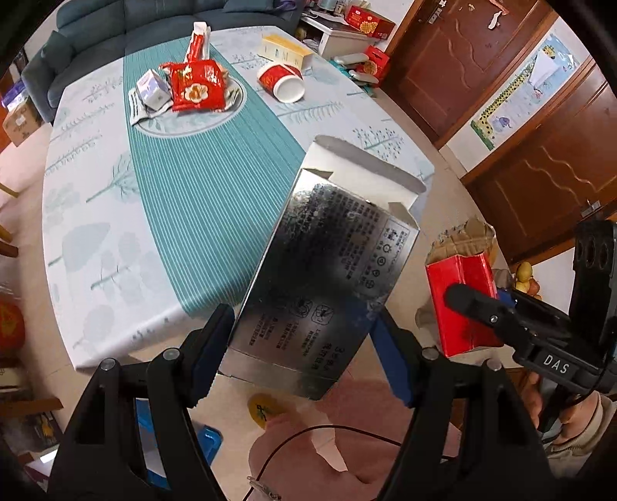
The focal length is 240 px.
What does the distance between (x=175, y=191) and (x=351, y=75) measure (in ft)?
5.700

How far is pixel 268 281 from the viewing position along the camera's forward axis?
0.313 ft

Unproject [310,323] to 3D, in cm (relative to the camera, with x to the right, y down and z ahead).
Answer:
(0.3, 3.5, 9.9)

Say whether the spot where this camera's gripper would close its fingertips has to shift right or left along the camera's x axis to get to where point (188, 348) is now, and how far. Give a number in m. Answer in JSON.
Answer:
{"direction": "left", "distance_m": 0.044}

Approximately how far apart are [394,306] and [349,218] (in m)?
1.000

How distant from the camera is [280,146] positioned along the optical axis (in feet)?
0.997

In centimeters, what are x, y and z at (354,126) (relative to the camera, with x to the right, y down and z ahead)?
(8.4, -20.0, 36.2)

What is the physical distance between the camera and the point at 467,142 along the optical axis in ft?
4.441

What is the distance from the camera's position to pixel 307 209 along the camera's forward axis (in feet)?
0.299

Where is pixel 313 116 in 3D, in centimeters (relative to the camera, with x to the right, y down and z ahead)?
(1.5, -20.8, 34.6)

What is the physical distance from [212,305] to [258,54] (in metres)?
0.514

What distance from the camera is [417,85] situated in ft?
5.227

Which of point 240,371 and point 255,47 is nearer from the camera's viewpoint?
point 240,371

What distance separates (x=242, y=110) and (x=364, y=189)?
0.306m

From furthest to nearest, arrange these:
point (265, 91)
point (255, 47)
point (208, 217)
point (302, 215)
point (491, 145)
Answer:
point (491, 145) → point (255, 47) → point (265, 91) → point (208, 217) → point (302, 215)

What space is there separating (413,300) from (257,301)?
3.557 feet

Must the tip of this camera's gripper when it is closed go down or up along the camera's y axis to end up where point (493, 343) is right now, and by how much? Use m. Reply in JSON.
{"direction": "down", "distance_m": 0.033}

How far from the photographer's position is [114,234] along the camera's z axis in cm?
20.5

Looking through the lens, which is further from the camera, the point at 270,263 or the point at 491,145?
the point at 491,145

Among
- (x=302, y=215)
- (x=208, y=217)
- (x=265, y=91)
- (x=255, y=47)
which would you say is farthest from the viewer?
(x=255, y=47)

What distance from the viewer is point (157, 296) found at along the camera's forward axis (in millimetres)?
199

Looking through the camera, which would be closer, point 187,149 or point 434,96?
point 187,149

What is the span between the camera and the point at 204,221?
24.0cm

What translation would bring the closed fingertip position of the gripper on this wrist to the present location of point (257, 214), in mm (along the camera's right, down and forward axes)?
(-52, -67, 128)

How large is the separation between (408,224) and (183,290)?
0.207 meters

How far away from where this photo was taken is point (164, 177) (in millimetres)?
245

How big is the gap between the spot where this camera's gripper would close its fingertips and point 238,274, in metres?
0.120
